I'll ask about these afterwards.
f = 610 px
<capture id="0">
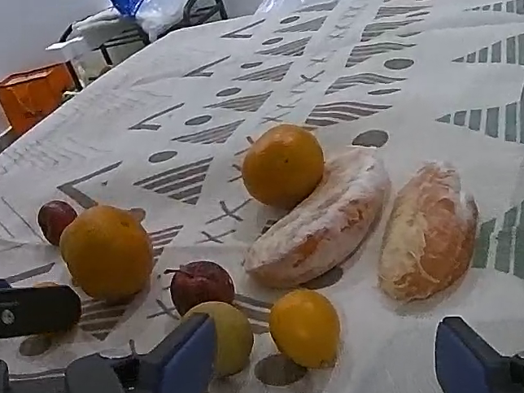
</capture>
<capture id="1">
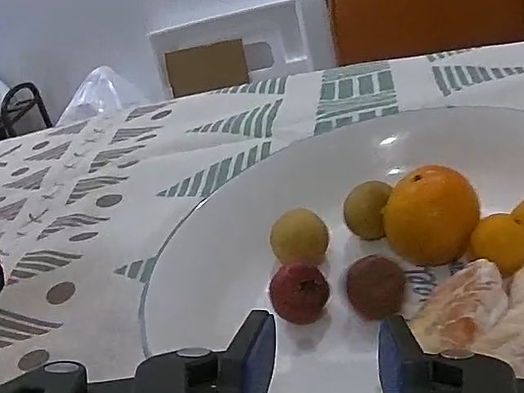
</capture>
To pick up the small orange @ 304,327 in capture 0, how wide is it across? 2.4 centimeters
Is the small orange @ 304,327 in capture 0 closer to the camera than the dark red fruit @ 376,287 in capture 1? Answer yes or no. yes
